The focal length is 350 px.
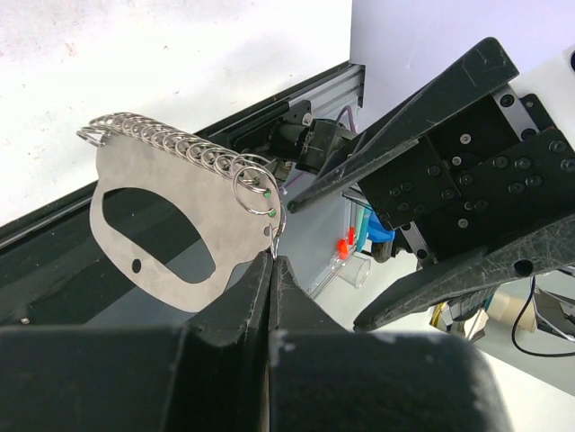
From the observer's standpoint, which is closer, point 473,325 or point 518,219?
point 518,219

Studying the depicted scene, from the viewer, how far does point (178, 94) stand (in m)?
0.423

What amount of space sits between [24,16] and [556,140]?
0.382 m

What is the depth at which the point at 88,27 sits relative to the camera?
322 millimetres

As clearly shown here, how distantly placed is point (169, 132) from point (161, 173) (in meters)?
0.022

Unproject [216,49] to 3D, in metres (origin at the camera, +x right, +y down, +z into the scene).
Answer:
(-0.087, -0.215, 0.444)

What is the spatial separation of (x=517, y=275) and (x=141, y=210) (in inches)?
15.68

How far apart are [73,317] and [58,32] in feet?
0.984

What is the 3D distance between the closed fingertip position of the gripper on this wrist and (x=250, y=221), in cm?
2.3

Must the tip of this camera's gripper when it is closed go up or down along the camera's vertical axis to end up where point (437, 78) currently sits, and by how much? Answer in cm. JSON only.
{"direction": "up", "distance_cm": 8.5}

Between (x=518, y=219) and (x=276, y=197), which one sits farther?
(x=518, y=219)

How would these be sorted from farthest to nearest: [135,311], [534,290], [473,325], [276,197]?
[473,325] → [534,290] → [135,311] → [276,197]

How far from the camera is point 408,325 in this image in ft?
8.573

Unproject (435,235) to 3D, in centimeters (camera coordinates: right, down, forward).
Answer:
(9.2, 0.9, 21.6)

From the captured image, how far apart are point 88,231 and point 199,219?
28.0 cm

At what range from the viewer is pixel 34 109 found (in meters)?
0.311

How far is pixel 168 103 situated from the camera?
416 mm

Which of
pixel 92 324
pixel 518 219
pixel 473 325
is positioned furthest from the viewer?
pixel 473 325

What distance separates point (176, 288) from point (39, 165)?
0.237 meters

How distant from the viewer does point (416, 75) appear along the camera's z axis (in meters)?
0.696

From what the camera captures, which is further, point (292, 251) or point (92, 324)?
point (292, 251)

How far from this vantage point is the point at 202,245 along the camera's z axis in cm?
54.8

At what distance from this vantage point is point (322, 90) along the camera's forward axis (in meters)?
0.666

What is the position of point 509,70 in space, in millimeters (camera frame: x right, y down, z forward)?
(101, -67, 158)

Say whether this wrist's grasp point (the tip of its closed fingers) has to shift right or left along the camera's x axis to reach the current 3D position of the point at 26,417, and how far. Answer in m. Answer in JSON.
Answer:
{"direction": "left", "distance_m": 0.016}

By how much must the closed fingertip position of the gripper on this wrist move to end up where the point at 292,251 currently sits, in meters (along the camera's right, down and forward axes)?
(0.020, 0.053, 0.643)

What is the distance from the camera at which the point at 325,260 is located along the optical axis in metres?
0.967
